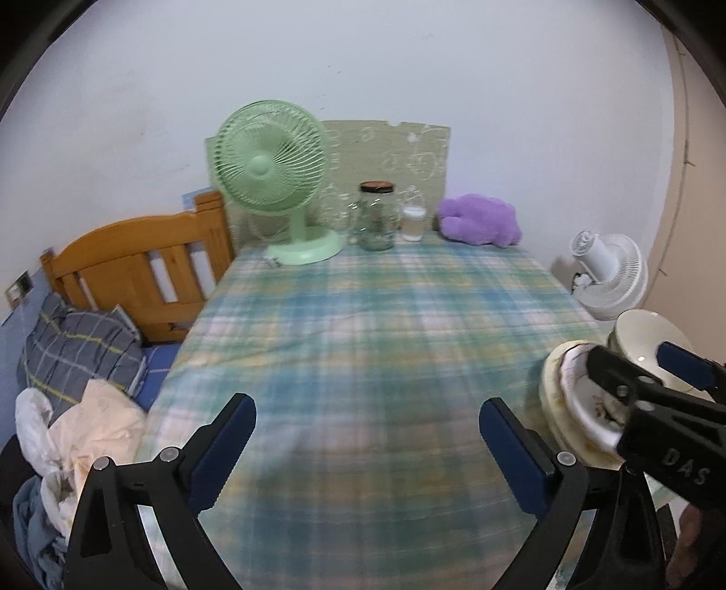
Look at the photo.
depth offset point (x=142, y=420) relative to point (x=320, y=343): 0.069 m
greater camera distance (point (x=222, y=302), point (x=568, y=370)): Point (x=222, y=302)
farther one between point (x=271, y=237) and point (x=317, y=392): Point (x=271, y=237)
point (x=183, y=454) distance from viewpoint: 0.063 m
